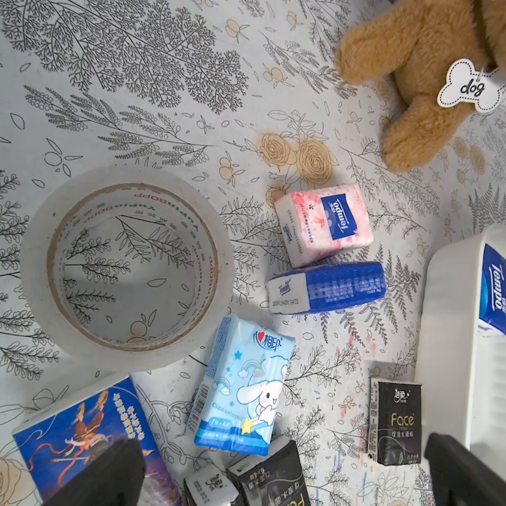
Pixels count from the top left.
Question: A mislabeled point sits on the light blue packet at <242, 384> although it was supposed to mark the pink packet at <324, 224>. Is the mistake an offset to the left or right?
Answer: Left.

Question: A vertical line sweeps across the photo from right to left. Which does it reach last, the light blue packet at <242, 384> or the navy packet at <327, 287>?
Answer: The light blue packet.

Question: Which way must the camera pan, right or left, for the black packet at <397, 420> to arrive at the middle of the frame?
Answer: Right.

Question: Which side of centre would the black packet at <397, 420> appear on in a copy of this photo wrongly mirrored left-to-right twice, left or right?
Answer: Right.

